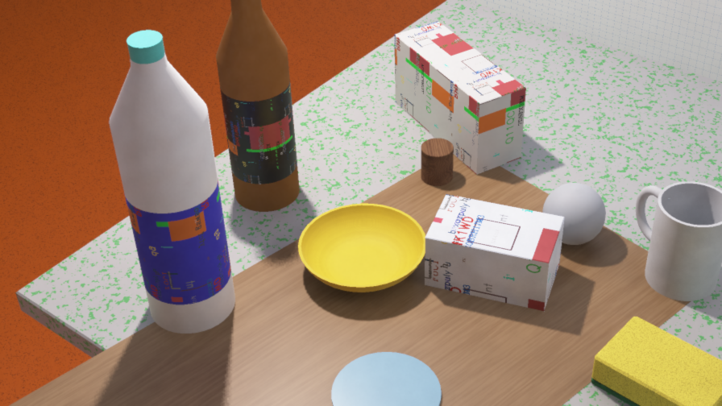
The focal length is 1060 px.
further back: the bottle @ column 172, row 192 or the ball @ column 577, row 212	The ball
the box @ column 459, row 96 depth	1224 mm
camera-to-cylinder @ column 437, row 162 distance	1215 mm
